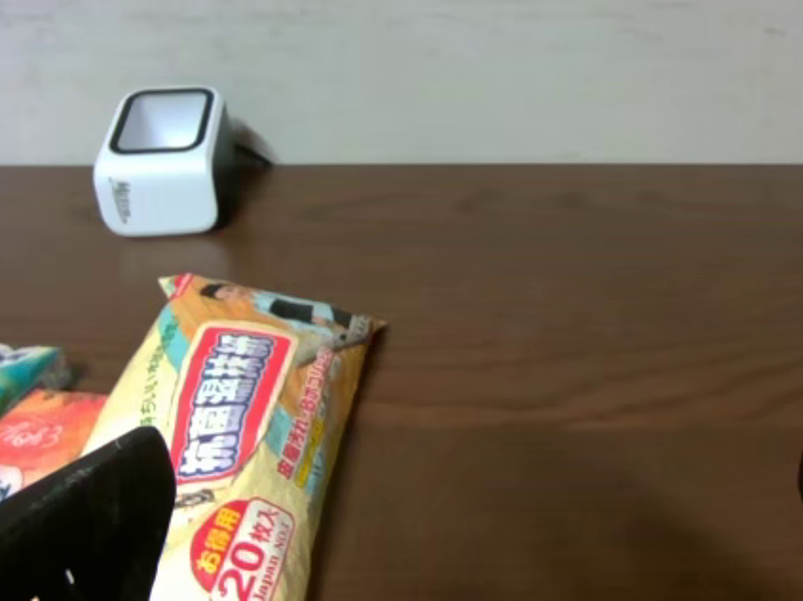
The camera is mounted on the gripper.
Q: If a point cloud filter discards everything nearer than a cutoff distance, which of the white barcode scanner or the orange packet @ x=33, y=440 could survive while the other is cut?
A: the white barcode scanner B: the orange packet
A: A: the white barcode scanner
Q: A list sorted from nearest to farthest from the camera puts the white barcode scanner before the orange packet @ x=33, y=440. Is that order correct or wrong?
A: wrong B: correct
A: A: wrong
Q: Taking leftward in the camera view as positive, is the sideways position of the white barcode scanner minus that of the gripper positive or negative?
A: positive B: negative
A: A: positive
